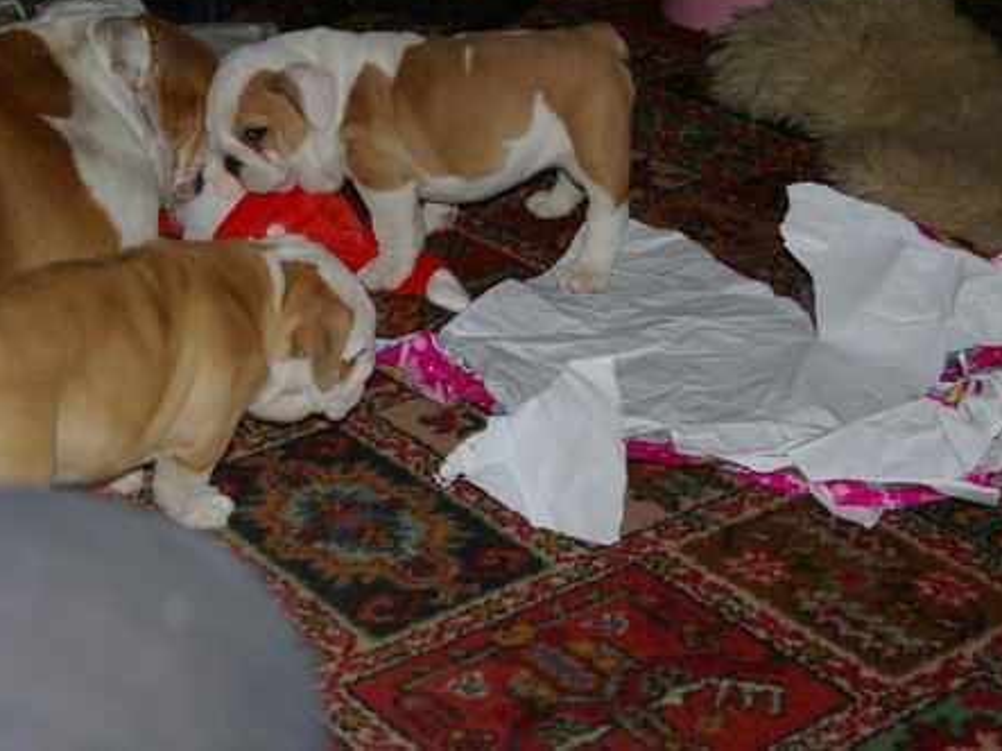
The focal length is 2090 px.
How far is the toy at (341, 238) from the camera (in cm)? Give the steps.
Opposite edges: (161, 214), (470, 297)
True size ≈ 27.4 cm
Size in the image = √((470 - 161)² + (297 - 214)²) = 320 px
Distance from the camera = focal length × true size / size in the image = 2090 × 27.4 / 320 = 179.0 cm
